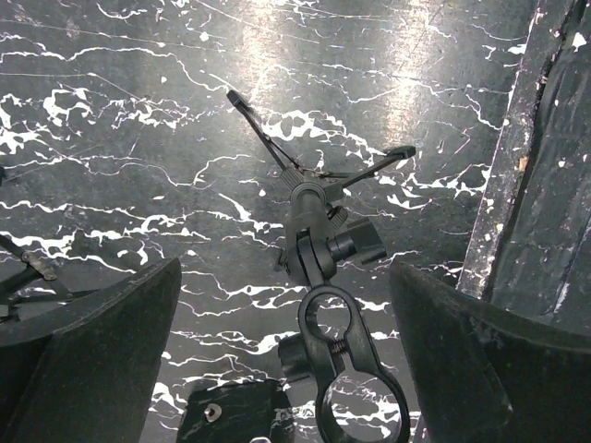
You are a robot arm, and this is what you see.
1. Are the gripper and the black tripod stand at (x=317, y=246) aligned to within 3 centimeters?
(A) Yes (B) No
A
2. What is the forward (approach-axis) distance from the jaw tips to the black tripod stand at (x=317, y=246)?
1.0 centimeters
